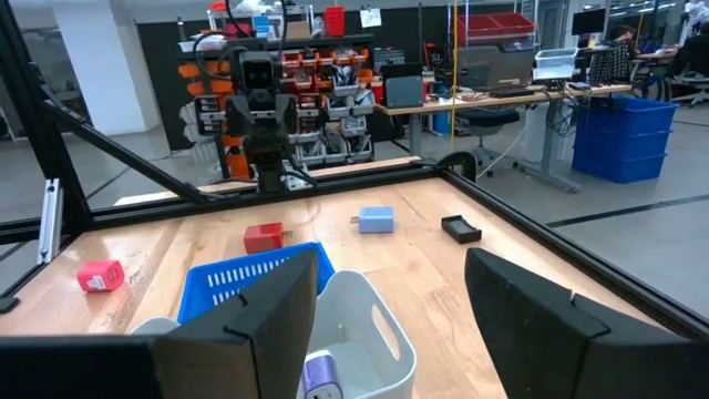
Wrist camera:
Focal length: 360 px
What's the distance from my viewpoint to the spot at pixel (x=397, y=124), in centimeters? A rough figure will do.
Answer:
383
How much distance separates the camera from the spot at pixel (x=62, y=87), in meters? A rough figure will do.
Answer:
4.47
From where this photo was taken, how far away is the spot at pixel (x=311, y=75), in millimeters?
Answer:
2160
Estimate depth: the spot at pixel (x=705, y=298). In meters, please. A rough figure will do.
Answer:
1.53
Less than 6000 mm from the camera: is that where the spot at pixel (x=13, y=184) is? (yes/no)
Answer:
Yes
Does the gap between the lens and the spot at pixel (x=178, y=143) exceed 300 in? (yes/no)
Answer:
No
